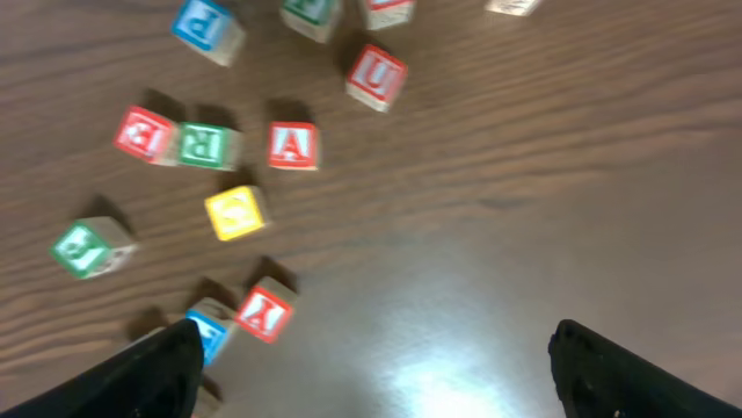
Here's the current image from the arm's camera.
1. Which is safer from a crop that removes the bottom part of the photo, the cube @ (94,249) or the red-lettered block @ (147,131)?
the red-lettered block
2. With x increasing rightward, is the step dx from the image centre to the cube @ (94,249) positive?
no
